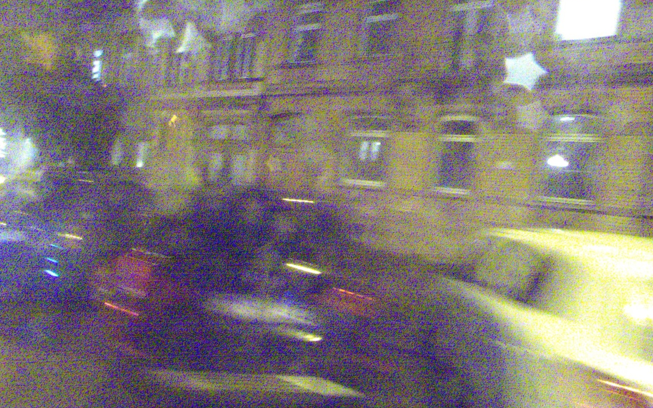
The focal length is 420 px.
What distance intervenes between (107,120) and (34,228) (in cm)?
1767

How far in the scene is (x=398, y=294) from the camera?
22.1ft

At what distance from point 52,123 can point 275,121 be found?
8.89 metres

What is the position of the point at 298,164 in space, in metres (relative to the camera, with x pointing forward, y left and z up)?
(14.33, 0.94, 1.31)

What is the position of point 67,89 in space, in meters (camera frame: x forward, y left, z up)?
(17.08, 10.46, 4.46)

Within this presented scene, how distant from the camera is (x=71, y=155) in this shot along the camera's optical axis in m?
17.5

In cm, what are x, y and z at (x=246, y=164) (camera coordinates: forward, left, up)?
(1514, 290, 134)

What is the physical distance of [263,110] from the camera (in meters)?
14.9

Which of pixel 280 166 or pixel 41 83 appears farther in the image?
pixel 41 83

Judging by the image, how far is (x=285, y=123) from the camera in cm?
1499

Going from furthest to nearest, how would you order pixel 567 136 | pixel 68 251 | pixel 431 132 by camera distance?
pixel 431 132
pixel 567 136
pixel 68 251

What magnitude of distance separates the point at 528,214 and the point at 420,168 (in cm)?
300

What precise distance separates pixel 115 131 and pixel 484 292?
20665mm

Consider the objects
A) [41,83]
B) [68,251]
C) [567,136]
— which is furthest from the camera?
[41,83]

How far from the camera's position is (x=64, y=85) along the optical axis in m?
17.1

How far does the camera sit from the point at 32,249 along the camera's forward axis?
424 centimetres

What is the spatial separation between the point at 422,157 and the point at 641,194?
16.6 feet

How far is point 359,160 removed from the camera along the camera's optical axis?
15019 mm

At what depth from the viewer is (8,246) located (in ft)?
13.8

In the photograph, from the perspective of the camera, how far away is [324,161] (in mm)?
13409

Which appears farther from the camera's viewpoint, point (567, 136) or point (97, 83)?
point (97, 83)

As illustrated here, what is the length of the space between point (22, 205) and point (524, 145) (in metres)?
10.2

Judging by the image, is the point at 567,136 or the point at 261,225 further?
the point at 567,136
